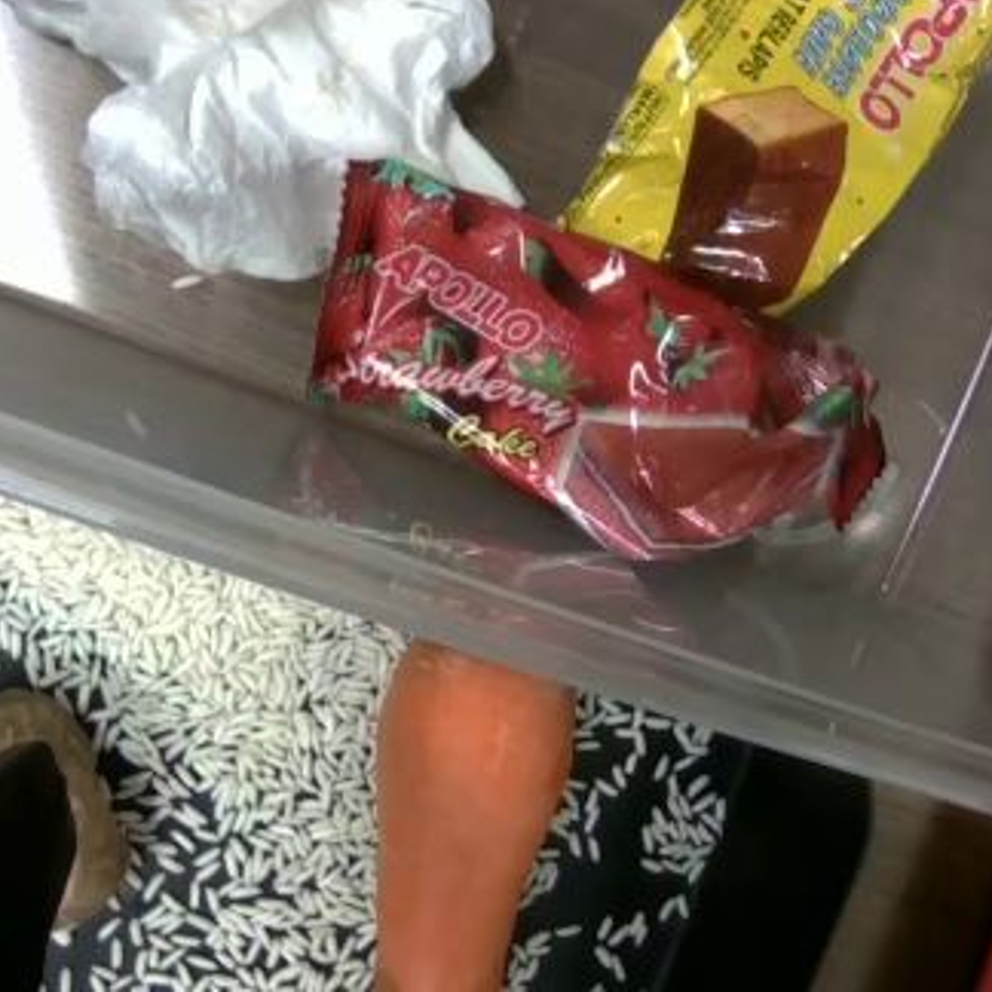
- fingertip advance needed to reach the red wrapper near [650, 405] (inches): 3.9
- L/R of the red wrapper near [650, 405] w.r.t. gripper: right
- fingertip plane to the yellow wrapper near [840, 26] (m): 0.131
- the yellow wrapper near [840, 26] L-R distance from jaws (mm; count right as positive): 54
